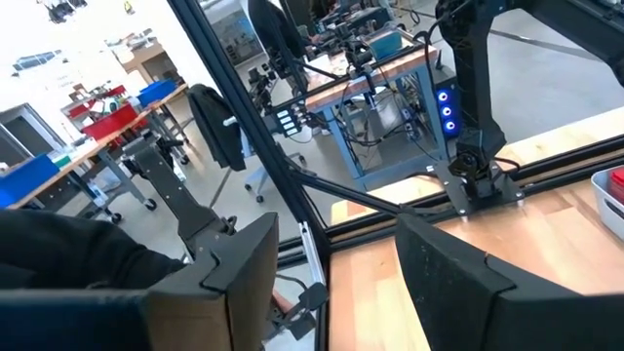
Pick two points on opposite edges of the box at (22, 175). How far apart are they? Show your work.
Physical size ~ 23.3 cm
Edges: (18, 167), (31, 191)
Size in the image = sqrt((31 - 18)**2 + (191 - 167)**2) = 27 px
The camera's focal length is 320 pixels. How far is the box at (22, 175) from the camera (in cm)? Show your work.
Distance = focal length * physical size / size in the image = 320 * 23.3 / 27 = 276.1 cm
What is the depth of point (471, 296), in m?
0.07
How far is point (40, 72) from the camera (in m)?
4.45
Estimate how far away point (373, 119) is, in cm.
282.6
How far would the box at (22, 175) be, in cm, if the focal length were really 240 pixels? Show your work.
Distance = focal length * physical size / size in the image = 240 * 23.3 / 27 = 207.1 cm
